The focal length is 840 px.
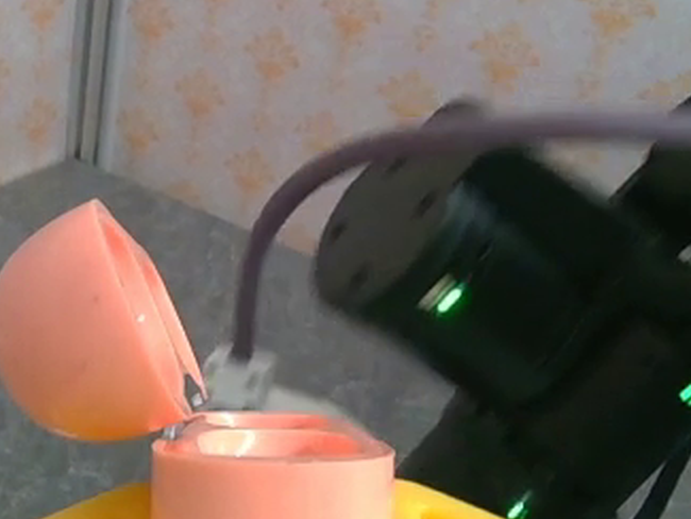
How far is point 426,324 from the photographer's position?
0.22m

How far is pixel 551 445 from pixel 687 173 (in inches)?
3.49

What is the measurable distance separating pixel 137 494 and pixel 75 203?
74.2 cm

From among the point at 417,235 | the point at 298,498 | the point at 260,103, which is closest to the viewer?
the point at 298,498

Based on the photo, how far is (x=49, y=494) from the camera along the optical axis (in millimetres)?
470

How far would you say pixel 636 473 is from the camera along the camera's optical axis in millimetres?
252

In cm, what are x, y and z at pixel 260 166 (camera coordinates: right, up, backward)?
(-8.7, 9.4, -84.6)

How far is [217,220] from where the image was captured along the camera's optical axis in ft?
2.67

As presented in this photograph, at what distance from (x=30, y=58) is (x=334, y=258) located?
0.66 meters

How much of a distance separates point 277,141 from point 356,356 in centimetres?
26.5

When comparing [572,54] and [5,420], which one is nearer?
[5,420]

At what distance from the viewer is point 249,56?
806mm

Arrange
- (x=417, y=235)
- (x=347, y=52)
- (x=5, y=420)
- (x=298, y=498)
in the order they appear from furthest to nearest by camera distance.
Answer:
(x=347, y=52), (x=5, y=420), (x=417, y=235), (x=298, y=498)

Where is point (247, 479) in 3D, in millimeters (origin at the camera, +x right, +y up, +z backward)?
(-7, -16, -63)

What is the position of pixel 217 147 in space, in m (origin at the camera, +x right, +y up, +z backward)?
(-0.133, 0.116, -0.857)

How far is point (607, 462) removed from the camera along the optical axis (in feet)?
0.81

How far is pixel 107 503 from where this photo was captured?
0.08 meters

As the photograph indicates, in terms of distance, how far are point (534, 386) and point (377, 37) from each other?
0.57 metres

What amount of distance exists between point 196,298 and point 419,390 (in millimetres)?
193

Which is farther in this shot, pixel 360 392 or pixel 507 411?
pixel 360 392

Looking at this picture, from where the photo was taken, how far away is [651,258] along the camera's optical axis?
227 millimetres

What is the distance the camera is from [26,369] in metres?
0.07

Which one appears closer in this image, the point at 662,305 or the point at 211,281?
the point at 662,305
